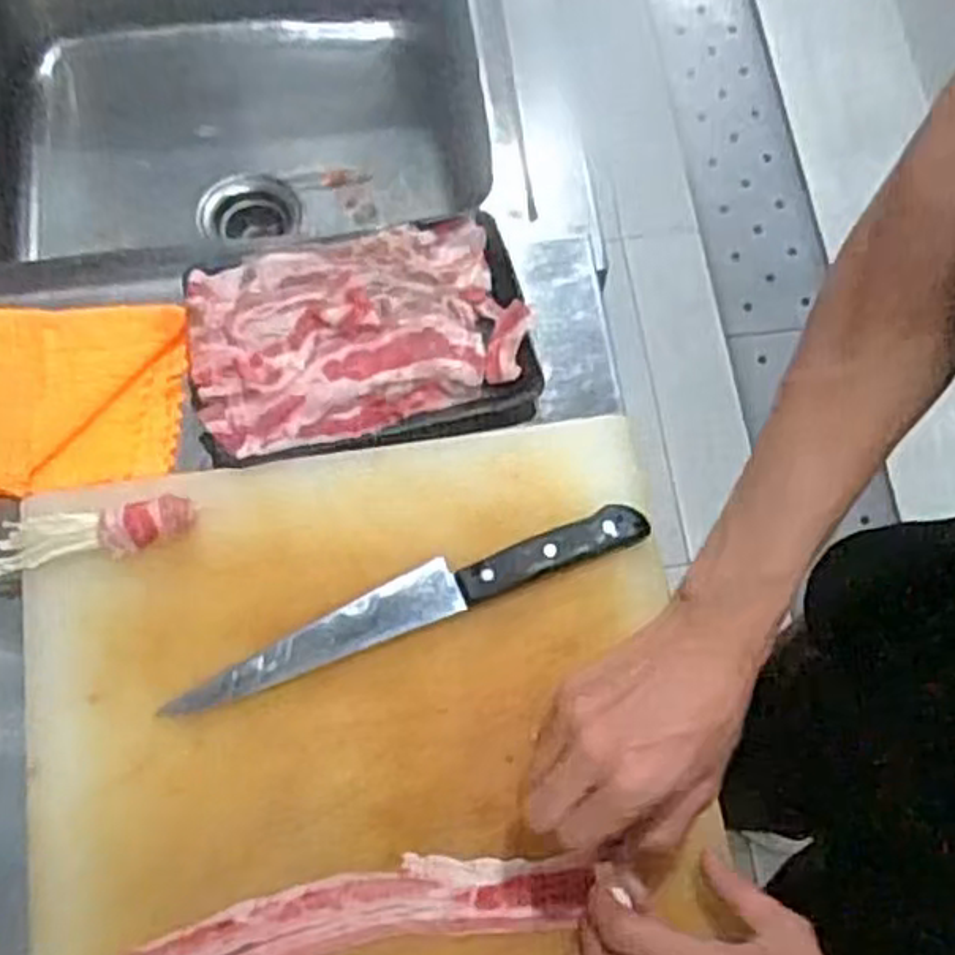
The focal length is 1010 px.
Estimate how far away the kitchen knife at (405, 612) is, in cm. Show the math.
Edge pixels: (167, 705), (637, 510)
Physical span across the view ≈ 31.0 cm
Span in the image = √((637 - 167)² + (705 - 510)²) = 509 px
Depth = focal length · physical span / span in the image = 1010 · 31.0 / 509 = 61.5 cm
